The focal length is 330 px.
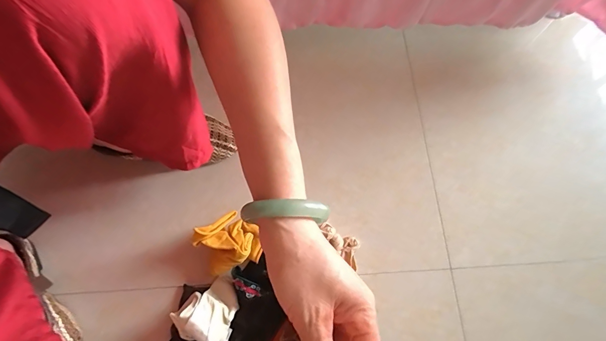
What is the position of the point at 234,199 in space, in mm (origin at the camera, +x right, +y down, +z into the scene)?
(-111, 48, 530)

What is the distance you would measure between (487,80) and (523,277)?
0.34m

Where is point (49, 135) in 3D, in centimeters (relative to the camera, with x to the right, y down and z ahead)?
(-18.8, -2.6, 24.2)

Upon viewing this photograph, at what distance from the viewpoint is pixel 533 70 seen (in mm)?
599

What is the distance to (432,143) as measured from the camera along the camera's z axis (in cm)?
54.5

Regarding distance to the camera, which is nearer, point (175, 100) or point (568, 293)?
point (175, 100)

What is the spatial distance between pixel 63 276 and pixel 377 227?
483 millimetres

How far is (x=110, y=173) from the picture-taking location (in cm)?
53.4

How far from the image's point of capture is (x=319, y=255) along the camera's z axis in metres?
0.21

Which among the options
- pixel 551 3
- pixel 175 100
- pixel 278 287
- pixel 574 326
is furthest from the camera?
pixel 551 3

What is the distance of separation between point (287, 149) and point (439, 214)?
362 mm

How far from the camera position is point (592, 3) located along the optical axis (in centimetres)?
53.8

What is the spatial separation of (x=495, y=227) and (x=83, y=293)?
2.050 feet

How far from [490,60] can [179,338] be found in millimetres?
688

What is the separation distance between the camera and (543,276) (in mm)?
475

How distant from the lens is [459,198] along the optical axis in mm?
516

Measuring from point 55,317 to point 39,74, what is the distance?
405 millimetres

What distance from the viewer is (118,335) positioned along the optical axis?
1.500 feet

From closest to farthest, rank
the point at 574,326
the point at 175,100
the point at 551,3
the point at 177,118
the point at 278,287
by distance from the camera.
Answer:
1. the point at 278,287
2. the point at 175,100
3. the point at 177,118
4. the point at 574,326
5. the point at 551,3

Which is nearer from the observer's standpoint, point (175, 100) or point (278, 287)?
point (278, 287)

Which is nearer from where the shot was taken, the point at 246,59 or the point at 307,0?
the point at 246,59

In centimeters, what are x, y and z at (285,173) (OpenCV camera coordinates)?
(-1.2, 0.2, 23.0)

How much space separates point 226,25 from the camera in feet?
0.84
